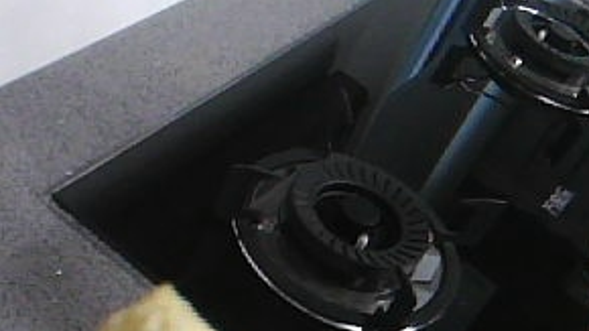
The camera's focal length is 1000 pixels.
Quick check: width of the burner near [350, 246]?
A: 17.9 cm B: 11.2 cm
A
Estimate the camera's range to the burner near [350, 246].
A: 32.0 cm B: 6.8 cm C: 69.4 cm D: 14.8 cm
C
